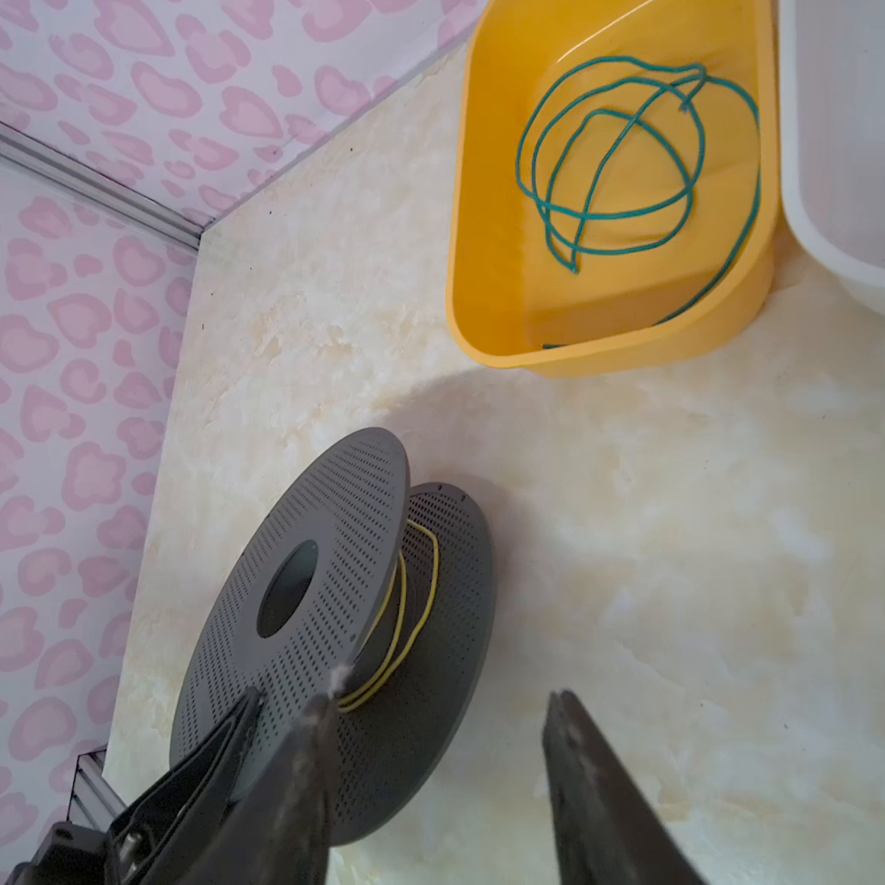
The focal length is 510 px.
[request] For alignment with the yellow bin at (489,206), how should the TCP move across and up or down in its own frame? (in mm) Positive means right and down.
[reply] 37, -59
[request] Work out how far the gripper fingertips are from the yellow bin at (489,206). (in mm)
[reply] 297
